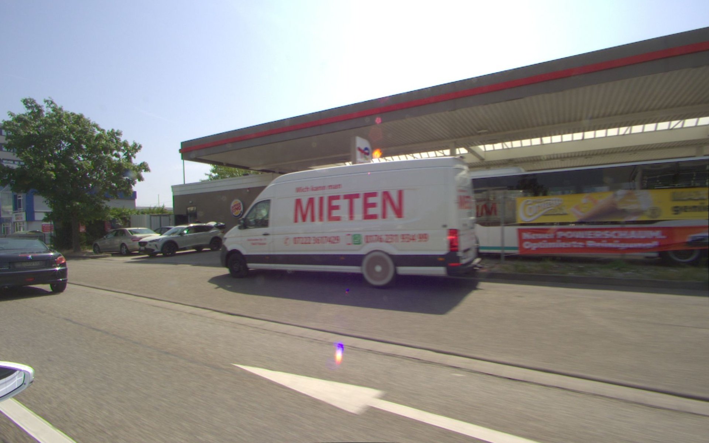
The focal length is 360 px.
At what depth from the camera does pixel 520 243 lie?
10254 mm

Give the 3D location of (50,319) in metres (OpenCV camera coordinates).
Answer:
(-5.54, 1.58, 6.58)

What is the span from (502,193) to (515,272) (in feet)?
14.9

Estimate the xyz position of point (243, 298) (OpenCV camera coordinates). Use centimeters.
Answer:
(-244, 148, 794)

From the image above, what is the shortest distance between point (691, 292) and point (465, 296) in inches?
166

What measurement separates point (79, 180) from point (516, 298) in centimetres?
2226

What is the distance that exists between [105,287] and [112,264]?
720cm

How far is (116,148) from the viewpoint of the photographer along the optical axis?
21.7 metres

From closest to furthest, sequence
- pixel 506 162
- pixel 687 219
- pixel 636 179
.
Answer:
pixel 687 219 → pixel 636 179 → pixel 506 162

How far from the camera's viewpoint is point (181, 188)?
1095 inches

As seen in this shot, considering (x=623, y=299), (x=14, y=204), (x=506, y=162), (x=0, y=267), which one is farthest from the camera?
(x=14, y=204)

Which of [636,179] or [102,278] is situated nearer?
[636,179]

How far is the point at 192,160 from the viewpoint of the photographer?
19.4m

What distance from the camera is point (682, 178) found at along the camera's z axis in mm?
9696

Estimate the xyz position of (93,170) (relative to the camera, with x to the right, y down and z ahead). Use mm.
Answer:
(-14747, -3140, 20419)

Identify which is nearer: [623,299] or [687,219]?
[623,299]

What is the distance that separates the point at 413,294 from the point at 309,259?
2.76 metres

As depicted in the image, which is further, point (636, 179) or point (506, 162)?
point (506, 162)

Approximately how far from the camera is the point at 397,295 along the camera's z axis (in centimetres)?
768

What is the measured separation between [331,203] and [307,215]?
77cm

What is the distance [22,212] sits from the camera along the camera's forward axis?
41239 mm

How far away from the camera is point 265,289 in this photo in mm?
8819

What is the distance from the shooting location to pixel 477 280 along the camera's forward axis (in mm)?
8951
